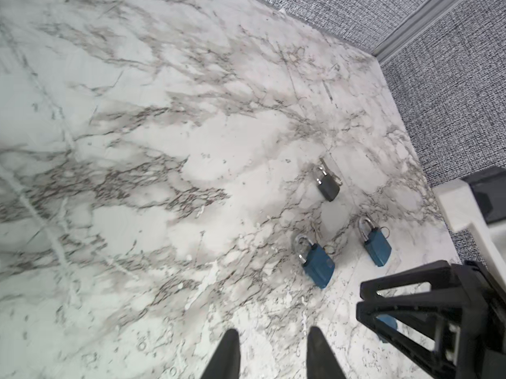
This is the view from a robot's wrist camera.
1. Scanning the photo from its left edge to its right, does the centre come before or after the dark padlock at (329, 182)?
Before.
2. For the small padlock at (375, 243) to be deleted by the crop, which half of the frame should be trimmed off, left or right?
Right.
